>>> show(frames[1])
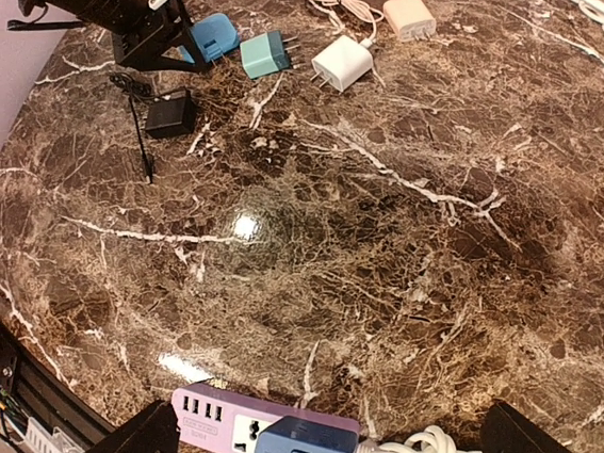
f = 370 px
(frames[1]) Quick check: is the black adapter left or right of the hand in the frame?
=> left
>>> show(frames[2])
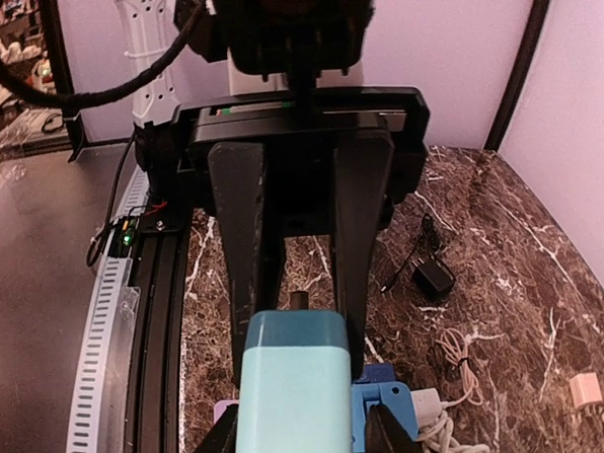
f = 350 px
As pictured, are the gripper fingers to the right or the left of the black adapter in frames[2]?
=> left
